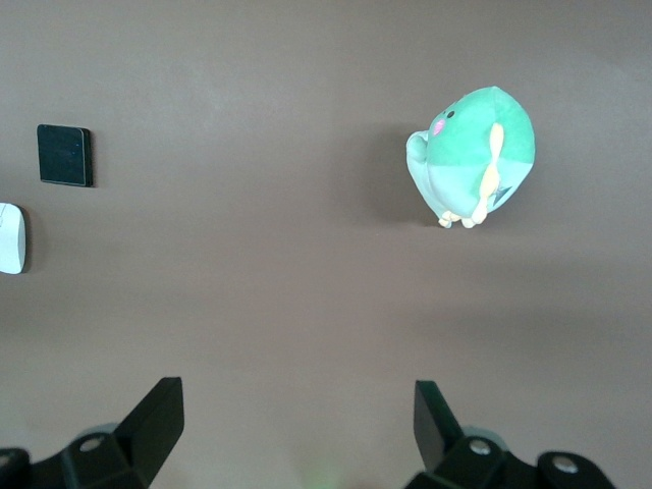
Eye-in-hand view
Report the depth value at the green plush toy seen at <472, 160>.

37.0 centimetres

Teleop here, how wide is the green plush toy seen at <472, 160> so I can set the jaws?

10.7 centimetres

